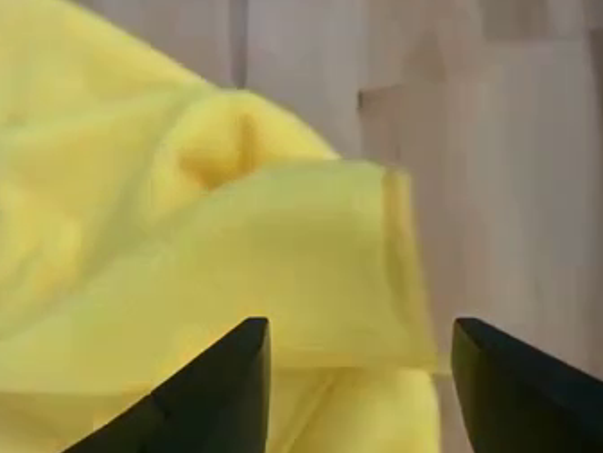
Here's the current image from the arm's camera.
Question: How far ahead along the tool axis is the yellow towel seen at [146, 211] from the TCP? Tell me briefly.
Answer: The approach-axis offset between the TCP and the yellow towel seen at [146, 211] is 2.0 inches.

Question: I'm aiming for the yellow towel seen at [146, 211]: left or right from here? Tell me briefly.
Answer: To line up with the yellow towel seen at [146, 211], the gripper must shift left.

